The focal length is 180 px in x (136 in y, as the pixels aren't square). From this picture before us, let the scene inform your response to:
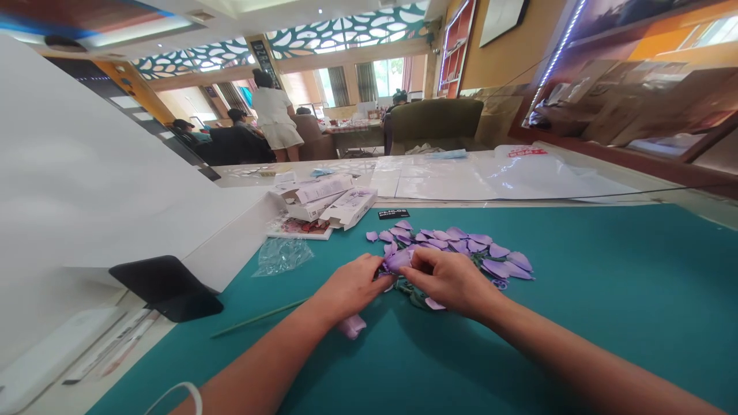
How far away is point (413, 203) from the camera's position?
58.8 centimetres

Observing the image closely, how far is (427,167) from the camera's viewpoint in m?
0.852

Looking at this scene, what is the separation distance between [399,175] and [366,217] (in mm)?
381

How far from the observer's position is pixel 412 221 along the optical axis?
0.508 metres

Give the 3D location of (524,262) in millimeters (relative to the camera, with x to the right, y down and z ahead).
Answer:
(308, 143, 356)

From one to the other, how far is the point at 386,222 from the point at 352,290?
0.312 meters

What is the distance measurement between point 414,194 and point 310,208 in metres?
0.354

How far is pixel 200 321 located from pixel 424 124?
1865mm

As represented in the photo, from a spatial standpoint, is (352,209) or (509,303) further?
(352,209)

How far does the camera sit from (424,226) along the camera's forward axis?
1.580 ft

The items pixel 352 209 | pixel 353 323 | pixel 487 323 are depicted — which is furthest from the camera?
pixel 352 209

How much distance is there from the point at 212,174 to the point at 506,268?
966mm

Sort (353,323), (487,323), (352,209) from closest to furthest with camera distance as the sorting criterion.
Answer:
(487,323) → (353,323) → (352,209)

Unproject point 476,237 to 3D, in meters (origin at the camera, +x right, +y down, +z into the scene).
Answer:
(0.256, 0.092, 0.426)

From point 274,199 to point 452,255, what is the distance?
0.508 meters

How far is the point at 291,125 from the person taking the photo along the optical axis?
2227 mm

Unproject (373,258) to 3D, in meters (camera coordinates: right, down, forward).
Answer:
(0.009, 0.104, 0.286)

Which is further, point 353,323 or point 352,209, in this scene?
point 352,209

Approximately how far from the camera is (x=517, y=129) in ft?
3.950

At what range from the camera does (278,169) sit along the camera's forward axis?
106.8cm

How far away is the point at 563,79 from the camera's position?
0.908 meters

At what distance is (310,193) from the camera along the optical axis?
1.666 feet
